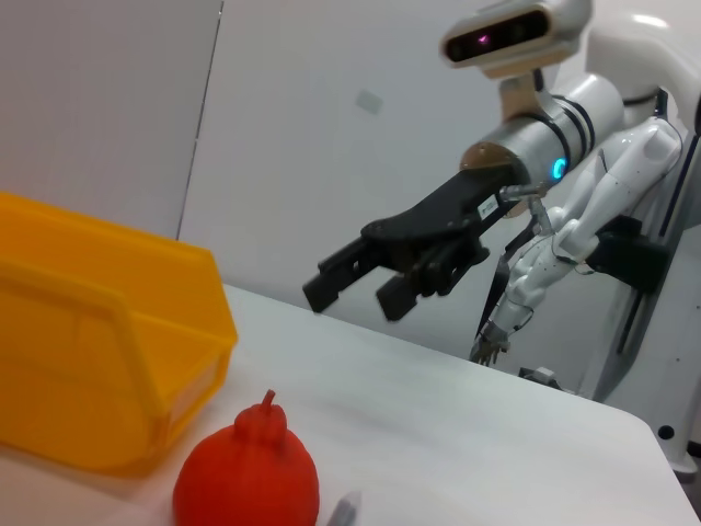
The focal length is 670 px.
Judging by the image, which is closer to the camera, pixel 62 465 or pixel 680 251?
pixel 62 465

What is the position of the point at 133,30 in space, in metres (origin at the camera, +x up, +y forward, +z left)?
(0.224, 0.640, 0.199)

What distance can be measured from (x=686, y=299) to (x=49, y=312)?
1812 millimetres

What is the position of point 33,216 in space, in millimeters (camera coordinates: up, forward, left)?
(37, 503, 231)

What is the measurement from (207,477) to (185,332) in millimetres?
172

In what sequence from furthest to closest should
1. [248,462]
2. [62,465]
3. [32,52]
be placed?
1. [32,52]
2. [62,465]
3. [248,462]

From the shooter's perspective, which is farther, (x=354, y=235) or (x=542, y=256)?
(x=542, y=256)

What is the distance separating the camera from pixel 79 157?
0.617 metres

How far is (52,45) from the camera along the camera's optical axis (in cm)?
53.7

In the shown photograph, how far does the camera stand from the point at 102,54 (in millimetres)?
605

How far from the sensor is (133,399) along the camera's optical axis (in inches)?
14.83

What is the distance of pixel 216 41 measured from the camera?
0.806 meters

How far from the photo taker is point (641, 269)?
1.798m

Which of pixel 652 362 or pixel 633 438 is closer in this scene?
pixel 633 438

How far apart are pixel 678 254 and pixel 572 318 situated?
689 mm

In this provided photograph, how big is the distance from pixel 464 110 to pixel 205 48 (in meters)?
0.313

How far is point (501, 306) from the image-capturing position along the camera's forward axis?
74.32 inches

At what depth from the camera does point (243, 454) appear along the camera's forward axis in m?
0.352

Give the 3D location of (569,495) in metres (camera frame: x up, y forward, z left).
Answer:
(-0.179, 0.525, -0.176)

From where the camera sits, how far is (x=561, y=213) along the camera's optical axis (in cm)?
200.0

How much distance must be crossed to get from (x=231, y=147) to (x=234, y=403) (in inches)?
15.52

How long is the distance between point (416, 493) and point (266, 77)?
0.533 m

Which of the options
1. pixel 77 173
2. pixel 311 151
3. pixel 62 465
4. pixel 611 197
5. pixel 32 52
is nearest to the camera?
pixel 62 465
